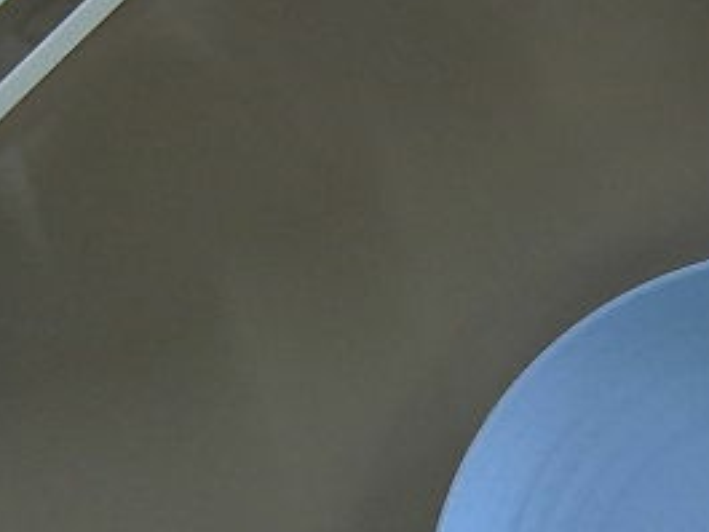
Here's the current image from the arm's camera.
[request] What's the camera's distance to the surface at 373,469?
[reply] around 40.3 cm
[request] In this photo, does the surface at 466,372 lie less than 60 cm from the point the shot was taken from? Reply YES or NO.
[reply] YES
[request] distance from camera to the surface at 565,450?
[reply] around 37.8 cm
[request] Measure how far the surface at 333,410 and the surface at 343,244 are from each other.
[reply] around 5.4 cm
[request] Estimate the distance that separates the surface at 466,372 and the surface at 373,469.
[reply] around 4.4 cm
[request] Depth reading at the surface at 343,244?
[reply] around 41.3 cm
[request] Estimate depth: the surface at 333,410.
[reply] around 40.8 cm
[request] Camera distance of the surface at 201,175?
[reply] around 42.7 cm
